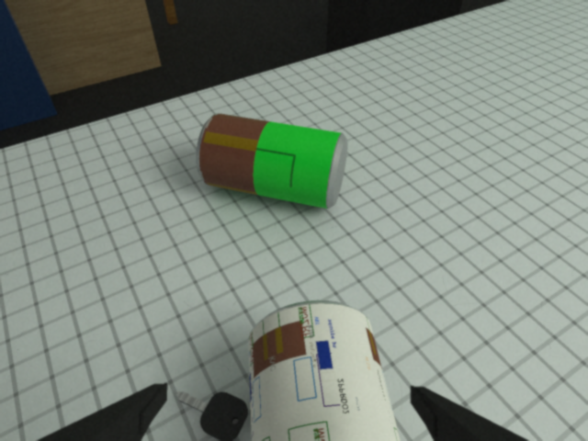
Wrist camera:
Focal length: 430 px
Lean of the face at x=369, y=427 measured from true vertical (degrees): 60 degrees
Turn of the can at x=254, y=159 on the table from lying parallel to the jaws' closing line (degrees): 16 degrees
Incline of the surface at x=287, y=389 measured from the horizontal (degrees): 28 degrees
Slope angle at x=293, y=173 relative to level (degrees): 63 degrees
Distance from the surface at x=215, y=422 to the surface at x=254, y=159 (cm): 20 cm
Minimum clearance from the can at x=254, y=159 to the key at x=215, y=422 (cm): 16 cm
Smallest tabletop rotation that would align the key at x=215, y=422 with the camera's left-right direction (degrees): 24 degrees
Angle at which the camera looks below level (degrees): 47 degrees
